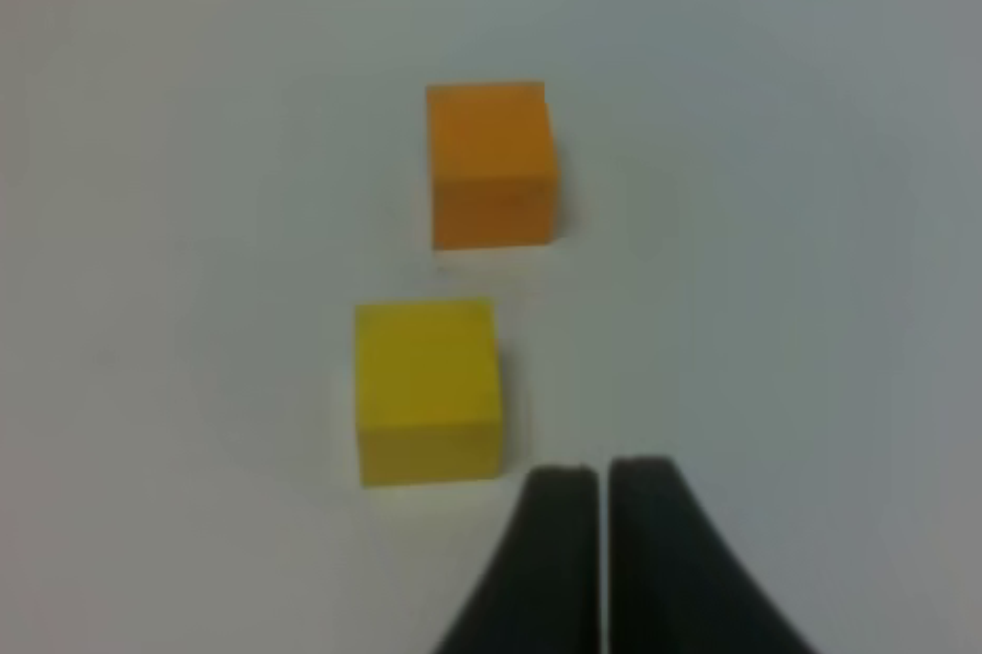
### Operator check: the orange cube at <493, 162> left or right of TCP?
Left.

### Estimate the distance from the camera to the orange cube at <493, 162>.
409 mm.

